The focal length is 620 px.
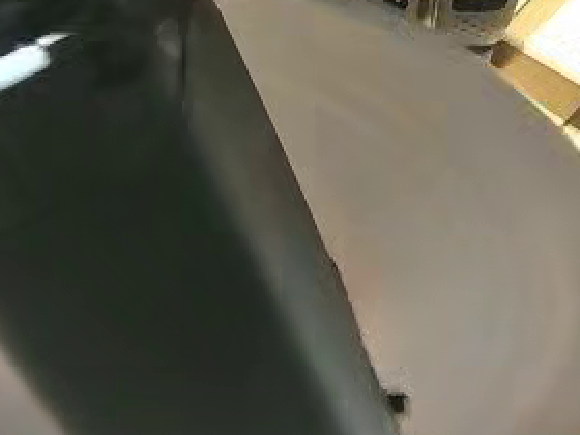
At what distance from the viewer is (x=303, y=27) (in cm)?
8.3

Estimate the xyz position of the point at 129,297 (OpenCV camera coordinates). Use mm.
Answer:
(-14, 7, 54)

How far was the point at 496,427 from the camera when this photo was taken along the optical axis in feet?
0.523

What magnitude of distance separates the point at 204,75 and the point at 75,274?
0.020 meters

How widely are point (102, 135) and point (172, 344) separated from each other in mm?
20

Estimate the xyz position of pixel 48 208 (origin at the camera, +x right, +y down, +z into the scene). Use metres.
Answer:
(-0.019, -0.001, 0.050)

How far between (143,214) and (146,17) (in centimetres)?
1.5

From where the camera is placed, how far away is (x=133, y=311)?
0.179ft

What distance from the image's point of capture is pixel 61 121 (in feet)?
0.155

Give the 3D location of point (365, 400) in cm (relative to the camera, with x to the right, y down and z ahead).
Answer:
(0.8, 2.0, 6.6)

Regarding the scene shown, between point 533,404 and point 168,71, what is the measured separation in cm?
14.1

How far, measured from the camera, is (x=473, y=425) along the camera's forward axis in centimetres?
15.8

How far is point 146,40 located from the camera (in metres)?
0.046

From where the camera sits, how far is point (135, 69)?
0.046m

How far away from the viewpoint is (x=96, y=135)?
0.157 feet

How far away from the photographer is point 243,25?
8.3 cm
